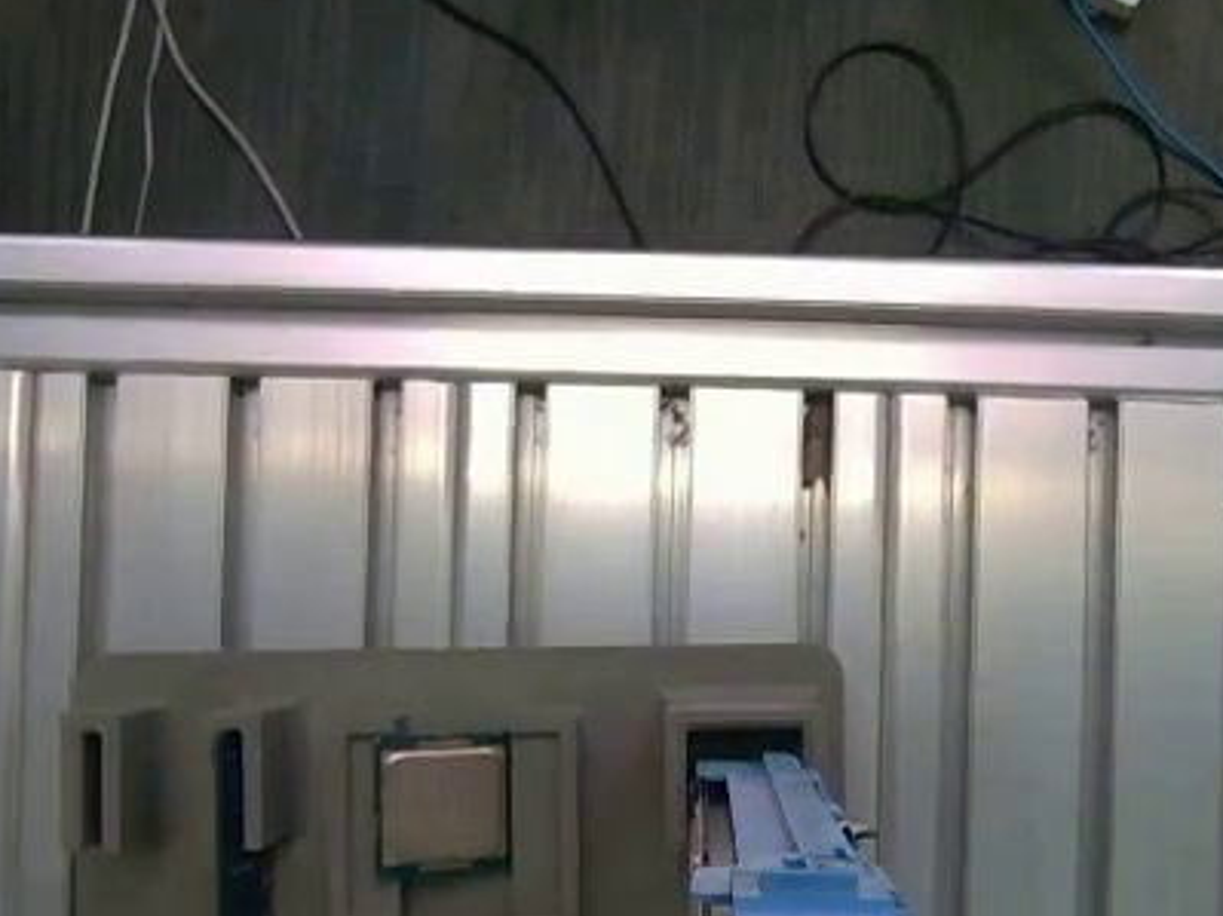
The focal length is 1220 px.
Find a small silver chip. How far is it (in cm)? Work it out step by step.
Location: (439, 794)
Opposite edges: (377, 808), (503, 801)
Apparent span = √((503 − 377)² + (808 − 801)²) = 126 px
Actual span ≈ 3.2 cm
Distance from the camera = focal length × actual span ÷ apparent span = 1220 × 3.2 ÷ 126 = 31.0 cm
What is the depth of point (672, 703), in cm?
31.1
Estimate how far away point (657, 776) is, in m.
0.328
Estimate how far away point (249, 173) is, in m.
1.187
